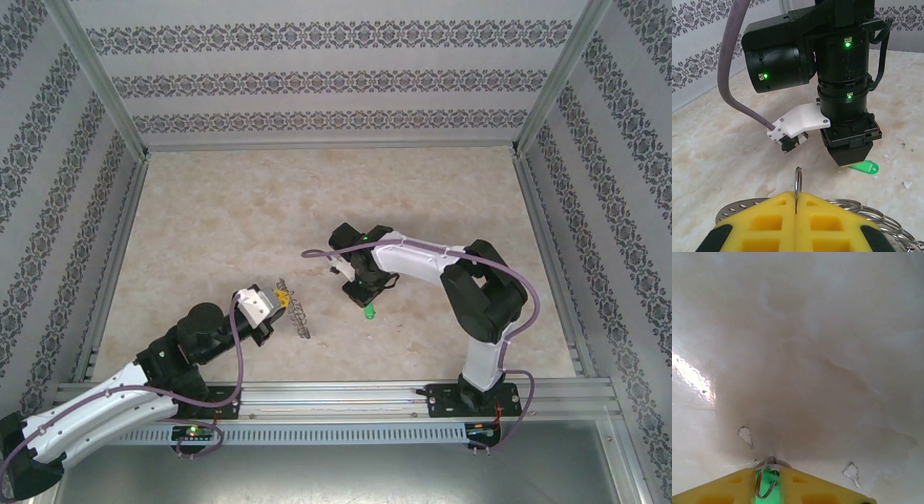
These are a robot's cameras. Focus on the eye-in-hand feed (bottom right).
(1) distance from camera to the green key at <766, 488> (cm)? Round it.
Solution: Roughly 11 centimeters from the viewpoint.
